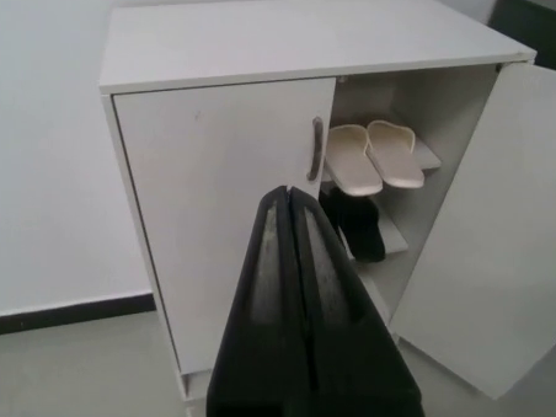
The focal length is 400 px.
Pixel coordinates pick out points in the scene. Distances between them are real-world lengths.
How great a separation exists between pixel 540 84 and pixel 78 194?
0.797 m

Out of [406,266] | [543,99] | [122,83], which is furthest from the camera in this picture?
[406,266]

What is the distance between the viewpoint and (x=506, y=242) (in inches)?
25.40

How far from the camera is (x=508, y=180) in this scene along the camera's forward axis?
59.9 centimetres

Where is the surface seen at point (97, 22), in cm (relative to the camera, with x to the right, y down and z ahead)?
(-27.9, -28.8, 61.1)

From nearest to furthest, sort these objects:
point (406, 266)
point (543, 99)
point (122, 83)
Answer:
point (122, 83) < point (543, 99) < point (406, 266)

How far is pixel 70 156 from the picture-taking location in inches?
29.18

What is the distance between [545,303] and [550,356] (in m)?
0.613

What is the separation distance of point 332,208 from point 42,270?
0.688 meters

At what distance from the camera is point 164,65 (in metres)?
0.428

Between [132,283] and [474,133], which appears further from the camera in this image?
[132,283]

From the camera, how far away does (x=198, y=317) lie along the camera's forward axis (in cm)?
69.7

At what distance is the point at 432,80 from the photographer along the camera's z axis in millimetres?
699

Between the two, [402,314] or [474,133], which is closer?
[474,133]

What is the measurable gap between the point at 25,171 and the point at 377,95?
0.705 m

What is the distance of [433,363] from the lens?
1.046 metres

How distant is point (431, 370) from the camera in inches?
40.69

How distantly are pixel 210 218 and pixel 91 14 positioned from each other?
14.57 inches

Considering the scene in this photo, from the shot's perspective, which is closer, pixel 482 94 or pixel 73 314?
pixel 482 94

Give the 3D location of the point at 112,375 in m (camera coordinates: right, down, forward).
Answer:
(-0.409, 0.414, 0.960)

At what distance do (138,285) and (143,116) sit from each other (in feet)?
2.338

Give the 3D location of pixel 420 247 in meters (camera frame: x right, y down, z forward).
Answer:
(0.275, 0.077, 0.794)

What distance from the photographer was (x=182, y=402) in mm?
931
